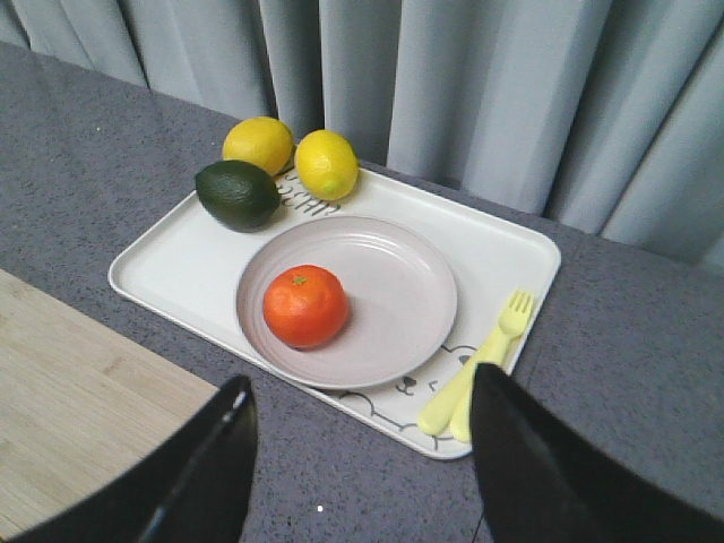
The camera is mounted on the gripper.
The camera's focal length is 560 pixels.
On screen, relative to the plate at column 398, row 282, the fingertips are lower.
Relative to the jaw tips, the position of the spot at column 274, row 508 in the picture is lower.
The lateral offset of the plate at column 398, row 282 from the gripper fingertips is 1.3 in right.
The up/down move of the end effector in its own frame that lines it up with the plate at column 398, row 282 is 5.5 in down.
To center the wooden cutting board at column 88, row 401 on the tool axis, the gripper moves 8.5 in left and 7.4 in down.
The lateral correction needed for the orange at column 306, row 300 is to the left.
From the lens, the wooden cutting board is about 17.4 in away.
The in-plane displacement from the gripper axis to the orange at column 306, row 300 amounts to 1.9 in left and 4.7 in down.
